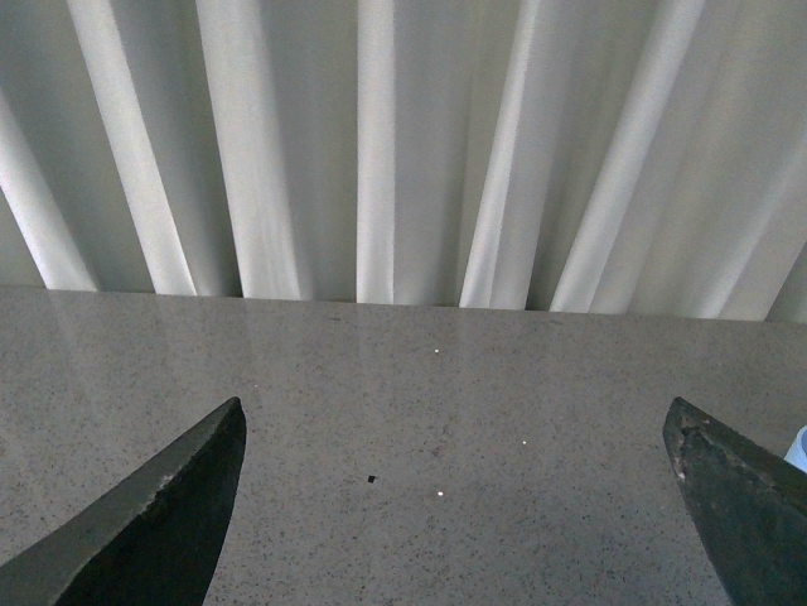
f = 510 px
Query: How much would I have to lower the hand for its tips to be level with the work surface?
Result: Around 27.2 cm.
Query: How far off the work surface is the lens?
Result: Around 34.4 cm.
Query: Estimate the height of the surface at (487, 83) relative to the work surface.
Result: Around 26.9 cm.
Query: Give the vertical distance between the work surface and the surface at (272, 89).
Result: Around 26.0 cm.
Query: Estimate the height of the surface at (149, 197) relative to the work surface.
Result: Around 14.2 cm.
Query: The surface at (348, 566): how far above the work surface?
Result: Around 0.0 cm.
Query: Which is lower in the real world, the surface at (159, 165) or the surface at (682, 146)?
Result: The surface at (159, 165).
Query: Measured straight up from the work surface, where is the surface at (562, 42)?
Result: Around 31.2 cm.
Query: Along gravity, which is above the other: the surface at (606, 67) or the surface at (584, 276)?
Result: The surface at (606, 67).
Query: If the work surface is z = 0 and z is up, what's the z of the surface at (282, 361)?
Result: Around 0.0 cm.
